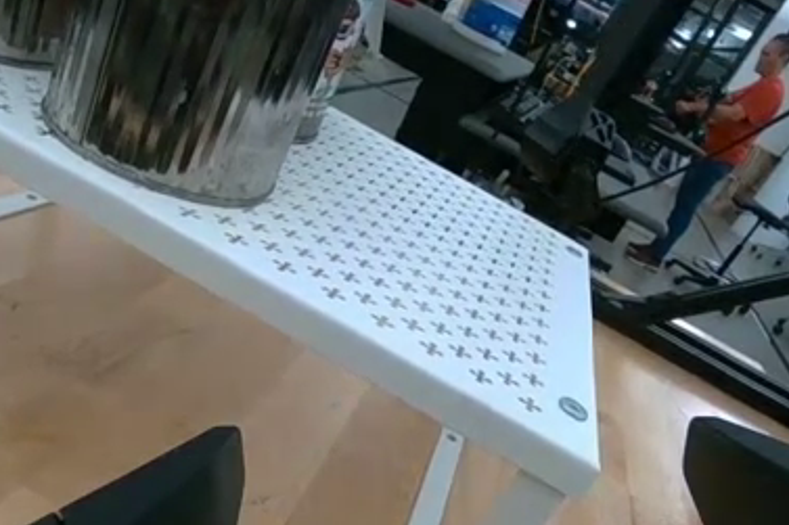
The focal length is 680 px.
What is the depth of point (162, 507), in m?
0.078
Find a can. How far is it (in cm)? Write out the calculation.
Pixel: (204, 26)
Edge pixels: (79, 4), (313, 84)
Apparent size = sqrt((313 - 79)**2 + (84 - 4)**2) = 247 px
Physical size ~ 6.7 cm
Depth = focal length * physical size / apparent size = 680 * 6.7 / 247 = 18.4 cm
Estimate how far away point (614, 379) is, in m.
0.627
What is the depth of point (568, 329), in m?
0.258
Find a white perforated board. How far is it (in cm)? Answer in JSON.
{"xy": [413, 277], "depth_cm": 23.3}
